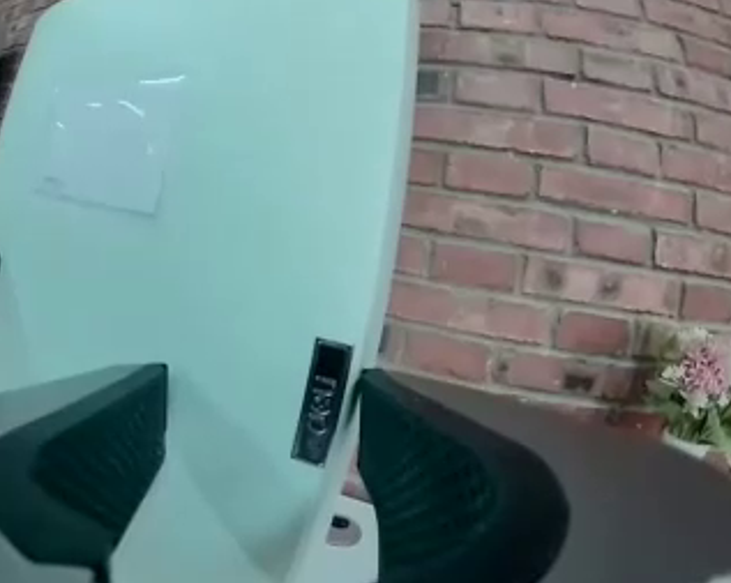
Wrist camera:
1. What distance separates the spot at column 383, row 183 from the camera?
Somewhere near 0.09 m.
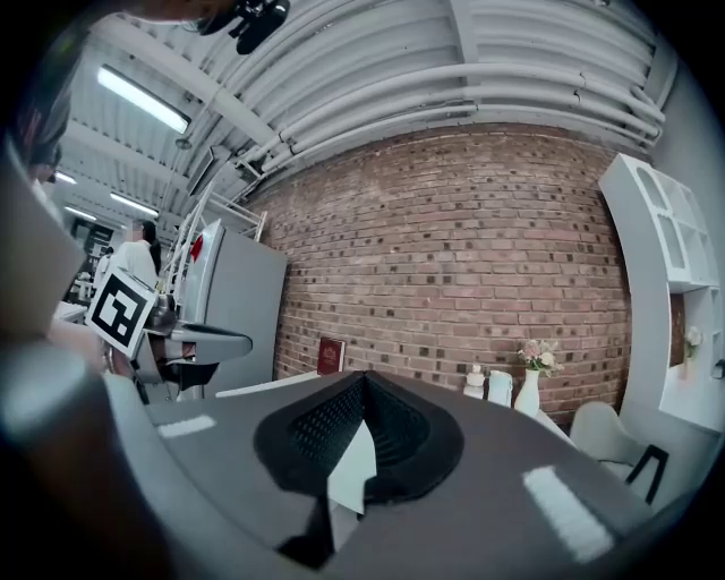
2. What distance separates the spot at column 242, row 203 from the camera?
Somewhere near 2.14 m.
